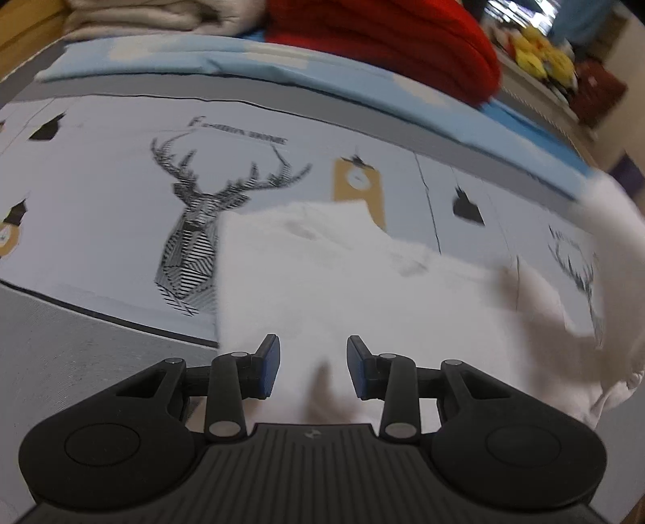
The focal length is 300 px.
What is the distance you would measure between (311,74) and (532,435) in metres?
0.53

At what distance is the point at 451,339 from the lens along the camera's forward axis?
0.26 meters

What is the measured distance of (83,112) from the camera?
0.966 feet

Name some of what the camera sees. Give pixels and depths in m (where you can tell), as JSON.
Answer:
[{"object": "white shirt", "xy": [342, 282], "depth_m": 0.263}, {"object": "red folded blanket", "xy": [383, 36], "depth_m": 0.478}, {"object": "bedcover", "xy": [101, 209], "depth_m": 0.235}, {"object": "lifted sleeve", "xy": [616, 250]}]

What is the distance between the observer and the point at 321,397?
0.679ft

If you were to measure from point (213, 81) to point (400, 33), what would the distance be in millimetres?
393

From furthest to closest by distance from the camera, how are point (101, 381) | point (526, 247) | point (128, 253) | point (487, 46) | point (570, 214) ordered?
point (570, 214), point (487, 46), point (526, 247), point (128, 253), point (101, 381)

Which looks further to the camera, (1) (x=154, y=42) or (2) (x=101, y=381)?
(1) (x=154, y=42)

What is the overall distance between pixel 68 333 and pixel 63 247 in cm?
8.6

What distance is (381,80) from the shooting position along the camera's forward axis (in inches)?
19.21

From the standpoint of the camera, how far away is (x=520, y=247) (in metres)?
0.38

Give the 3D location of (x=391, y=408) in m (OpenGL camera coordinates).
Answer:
(0.019, -0.035, -0.070)

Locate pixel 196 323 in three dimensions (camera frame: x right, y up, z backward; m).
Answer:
(-0.090, -0.040, -0.213)

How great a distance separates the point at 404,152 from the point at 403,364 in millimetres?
382

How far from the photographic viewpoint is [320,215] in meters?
0.27

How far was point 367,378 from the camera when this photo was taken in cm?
10.2

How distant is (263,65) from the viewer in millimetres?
408
